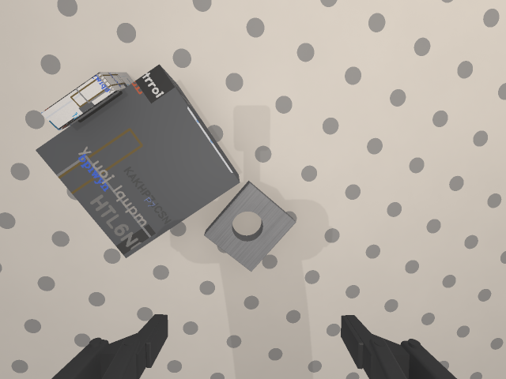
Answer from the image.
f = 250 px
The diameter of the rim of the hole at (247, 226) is 3 centimetres.
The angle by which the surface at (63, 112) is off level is 19°.
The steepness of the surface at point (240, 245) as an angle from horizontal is 0°.
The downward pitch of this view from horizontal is 79°.
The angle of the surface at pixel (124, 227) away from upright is 90°.
